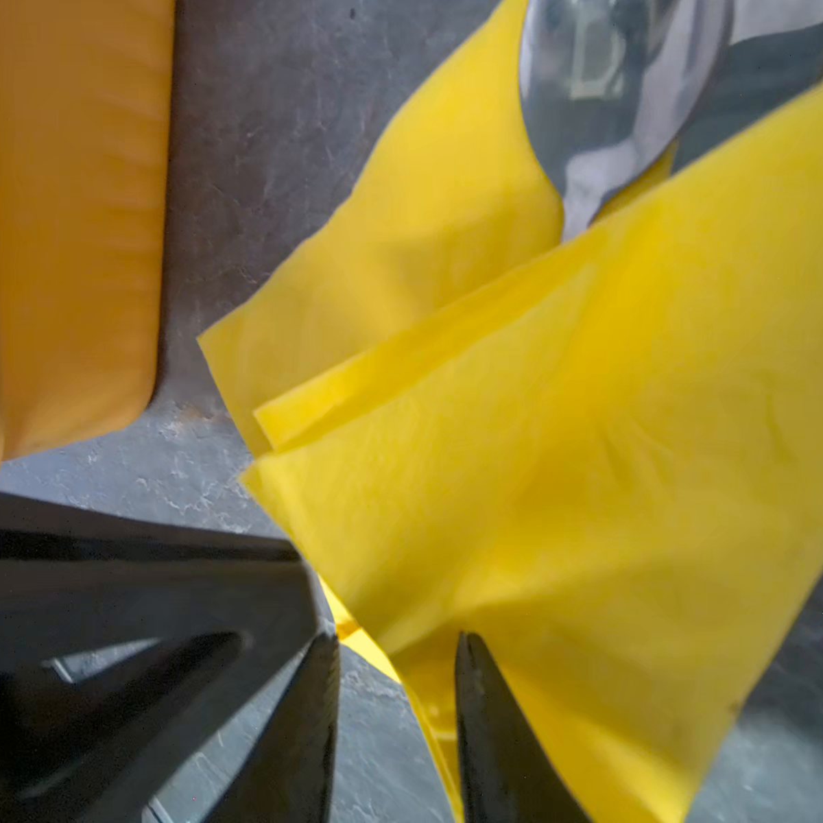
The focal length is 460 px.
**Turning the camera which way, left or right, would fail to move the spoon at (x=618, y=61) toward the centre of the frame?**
left

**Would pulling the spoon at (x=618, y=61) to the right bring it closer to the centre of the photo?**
no

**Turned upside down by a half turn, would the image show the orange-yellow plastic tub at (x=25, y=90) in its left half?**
no

